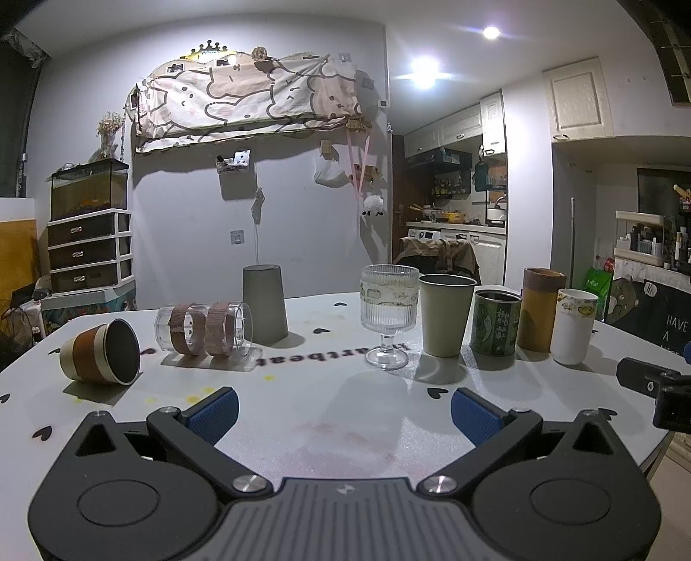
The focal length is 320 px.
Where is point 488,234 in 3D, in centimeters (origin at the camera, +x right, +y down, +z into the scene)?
(105.9, -59.7, 215.7)

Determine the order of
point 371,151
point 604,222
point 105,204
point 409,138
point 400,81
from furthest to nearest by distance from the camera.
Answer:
point 409,138
point 400,81
point 604,222
point 371,151
point 105,204

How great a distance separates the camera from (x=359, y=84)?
114.4 centimetres

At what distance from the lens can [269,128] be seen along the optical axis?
109.2cm

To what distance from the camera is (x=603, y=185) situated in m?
1.492

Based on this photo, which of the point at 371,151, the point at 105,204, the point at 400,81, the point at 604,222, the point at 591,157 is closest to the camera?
the point at 105,204

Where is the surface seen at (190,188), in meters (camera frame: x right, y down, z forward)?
(-0.613, -0.503, 1.110)

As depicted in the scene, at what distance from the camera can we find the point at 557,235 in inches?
61.56

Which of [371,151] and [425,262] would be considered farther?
[425,262]

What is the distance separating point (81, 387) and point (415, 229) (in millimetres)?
3257

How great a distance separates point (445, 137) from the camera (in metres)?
2.531

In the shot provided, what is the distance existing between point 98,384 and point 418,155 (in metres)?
3.429

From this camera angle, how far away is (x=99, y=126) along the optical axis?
0.811 metres

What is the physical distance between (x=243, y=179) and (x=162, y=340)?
0.966 m

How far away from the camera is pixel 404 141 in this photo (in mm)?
3236

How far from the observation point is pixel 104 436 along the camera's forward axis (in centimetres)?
7.2

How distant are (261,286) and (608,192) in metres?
2.247

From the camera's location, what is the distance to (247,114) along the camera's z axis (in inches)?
41.30

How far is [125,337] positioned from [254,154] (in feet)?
3.420

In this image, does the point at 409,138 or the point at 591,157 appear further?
the point at 409,138

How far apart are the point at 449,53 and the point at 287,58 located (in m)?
0.980

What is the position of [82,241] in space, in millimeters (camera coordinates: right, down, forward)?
(-933, -265, 844)

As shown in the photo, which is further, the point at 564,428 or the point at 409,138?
the point at 409,138
